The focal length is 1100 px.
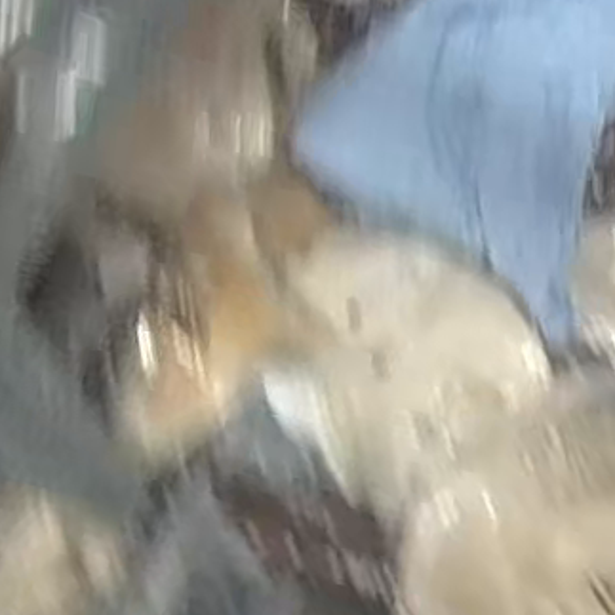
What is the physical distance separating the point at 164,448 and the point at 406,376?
20.1 cm

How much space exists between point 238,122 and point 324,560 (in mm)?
361

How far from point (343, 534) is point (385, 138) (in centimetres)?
32.2

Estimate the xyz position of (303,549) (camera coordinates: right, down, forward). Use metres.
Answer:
(-0.002, 0.191, 0.904)

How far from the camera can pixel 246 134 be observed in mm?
924

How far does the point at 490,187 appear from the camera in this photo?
908mm

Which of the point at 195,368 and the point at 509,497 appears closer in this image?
the point at 509,497

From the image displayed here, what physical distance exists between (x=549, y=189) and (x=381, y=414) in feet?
0.780

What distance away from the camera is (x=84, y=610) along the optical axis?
2.369ft

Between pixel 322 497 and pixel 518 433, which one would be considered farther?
pixel 322 497

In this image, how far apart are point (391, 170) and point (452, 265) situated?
0.116m

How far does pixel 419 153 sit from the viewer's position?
897mm

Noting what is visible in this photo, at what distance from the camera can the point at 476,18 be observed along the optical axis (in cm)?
92.2

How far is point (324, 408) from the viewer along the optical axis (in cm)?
91.0

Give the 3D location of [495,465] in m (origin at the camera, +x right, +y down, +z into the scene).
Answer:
(0.139, 0.116, 0.815)

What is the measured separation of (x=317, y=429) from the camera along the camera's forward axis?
0.915m

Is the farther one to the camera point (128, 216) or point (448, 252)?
point (448, 252)

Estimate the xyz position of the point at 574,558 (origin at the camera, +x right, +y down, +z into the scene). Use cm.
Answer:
(19.7, 18.6, 82.0)

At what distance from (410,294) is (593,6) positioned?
1.037 feet

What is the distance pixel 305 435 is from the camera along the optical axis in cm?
92.3

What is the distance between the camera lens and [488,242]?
0.897 metres
